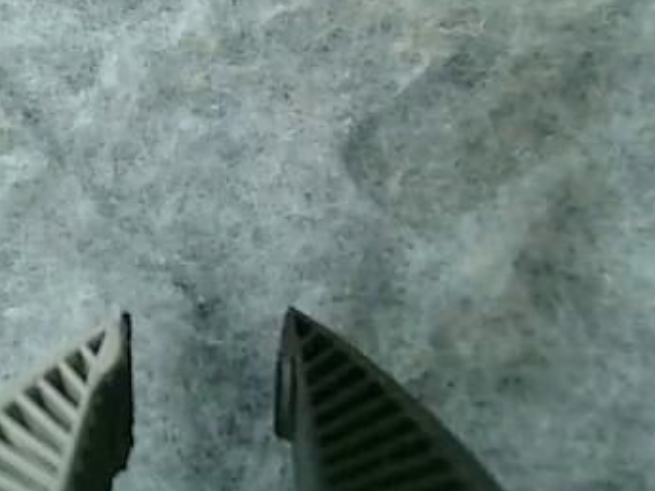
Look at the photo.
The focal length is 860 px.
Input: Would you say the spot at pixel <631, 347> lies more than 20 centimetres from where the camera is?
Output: No.
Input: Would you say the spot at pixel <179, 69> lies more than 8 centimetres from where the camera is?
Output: Yes.
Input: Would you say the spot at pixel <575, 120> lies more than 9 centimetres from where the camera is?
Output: Yes.
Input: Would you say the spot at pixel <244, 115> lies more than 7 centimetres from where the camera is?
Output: Yes.
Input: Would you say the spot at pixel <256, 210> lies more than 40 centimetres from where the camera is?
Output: No.
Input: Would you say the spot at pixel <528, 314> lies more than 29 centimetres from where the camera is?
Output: No.
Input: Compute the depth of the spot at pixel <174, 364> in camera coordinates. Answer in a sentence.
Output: The camera is 14.5 centimetres from the spot at pixel <174, 364>.
